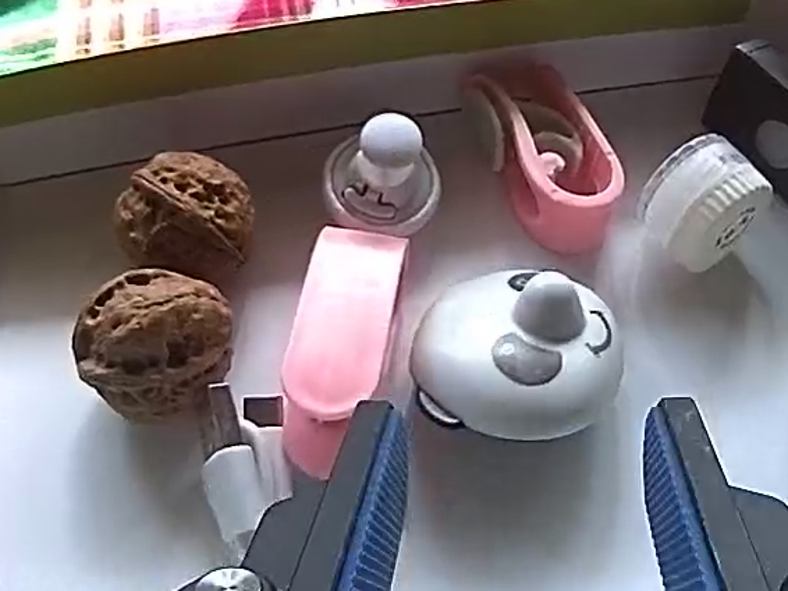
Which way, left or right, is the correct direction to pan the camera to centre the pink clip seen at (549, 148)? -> right
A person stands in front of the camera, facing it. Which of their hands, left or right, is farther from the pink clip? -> right
